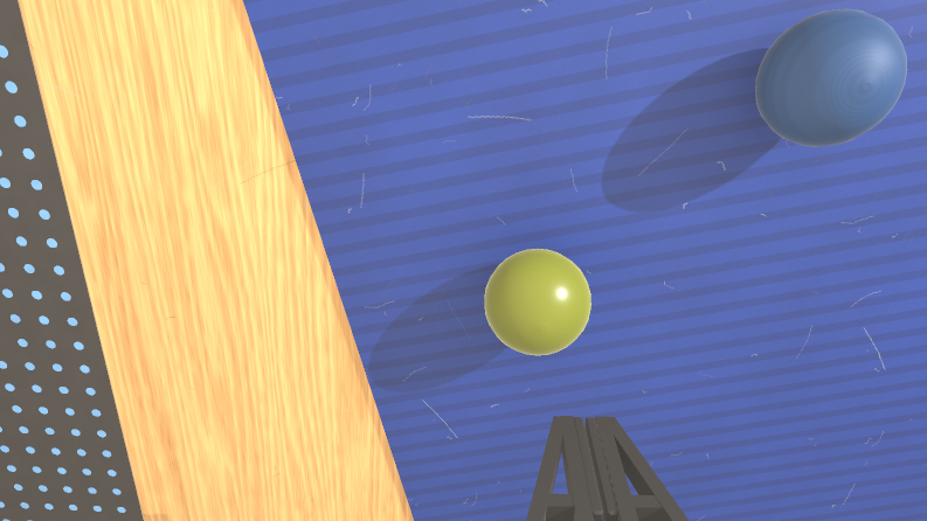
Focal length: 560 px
In this image, the depth of the ball at pixel (831, 77) is roughly seventeen centimetres.
The arm brings its fingertips to the ball at pixel (538, 301) by translating the gripper one centimetre to the left, zero centimetres up and six centimetres forward.
To center the ball at pixel (831, 77) on the tool axis, the gripper moves eight centimetres to the right and eight centimetres up.
The planar move that aligns the end effector with pixel (481, 492) is three centimetres to the left and thirteen centimetres down.
To face pixel (463, 504) head-on, the hand should translate four centimetres to the left and thirteen centimetres down.
Horizontally, pixel (199, 304) is offset from the gripper to the left.
